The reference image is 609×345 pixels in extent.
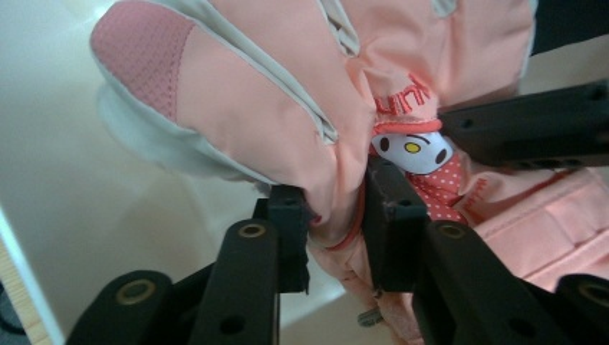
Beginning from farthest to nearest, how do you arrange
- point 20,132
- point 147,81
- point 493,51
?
point 20,132
point 493,51
point 147,81

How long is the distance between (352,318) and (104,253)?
0.521 feet

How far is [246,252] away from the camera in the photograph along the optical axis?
0.060 meters

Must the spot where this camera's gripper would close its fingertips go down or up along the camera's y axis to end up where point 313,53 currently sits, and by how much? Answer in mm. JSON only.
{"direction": "up", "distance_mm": 36}

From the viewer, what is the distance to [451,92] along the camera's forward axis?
8.7 cm

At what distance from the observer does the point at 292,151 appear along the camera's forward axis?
74 mm

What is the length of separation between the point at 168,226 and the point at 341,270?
13.8 centimetres

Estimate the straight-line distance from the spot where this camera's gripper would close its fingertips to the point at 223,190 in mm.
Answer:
105

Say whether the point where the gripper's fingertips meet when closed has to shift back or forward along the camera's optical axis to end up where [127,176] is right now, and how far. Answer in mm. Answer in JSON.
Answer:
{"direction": "forward", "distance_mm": 84}

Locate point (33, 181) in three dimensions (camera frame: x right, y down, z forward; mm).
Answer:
(-168, 6, 192)

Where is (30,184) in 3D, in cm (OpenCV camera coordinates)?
(-17.0, 0.7, 19.2)

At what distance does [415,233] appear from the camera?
7.0 centimetres

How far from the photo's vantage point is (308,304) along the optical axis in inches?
7.62

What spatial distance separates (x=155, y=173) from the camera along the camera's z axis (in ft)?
0.651

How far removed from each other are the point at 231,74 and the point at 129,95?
0.86 inches

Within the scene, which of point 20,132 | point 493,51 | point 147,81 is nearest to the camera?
point 147,81

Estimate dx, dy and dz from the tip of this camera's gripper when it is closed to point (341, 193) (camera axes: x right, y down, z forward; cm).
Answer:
(0.0, -0.2, -3.0)

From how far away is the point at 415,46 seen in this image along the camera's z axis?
7.9 cm

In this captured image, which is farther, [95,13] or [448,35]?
[95,13]

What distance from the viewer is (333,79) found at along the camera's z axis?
76 millimetres

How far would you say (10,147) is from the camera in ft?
0.633

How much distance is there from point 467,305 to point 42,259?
0.763 ft

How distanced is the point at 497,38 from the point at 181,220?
0.603 feet

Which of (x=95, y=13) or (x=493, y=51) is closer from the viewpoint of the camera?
(x=493, y=51)

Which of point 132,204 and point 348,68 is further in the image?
point 132,204

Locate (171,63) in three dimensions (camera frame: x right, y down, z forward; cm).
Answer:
(-2.8, -2.3, 6.6)

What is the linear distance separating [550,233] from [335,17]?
0.259 ft
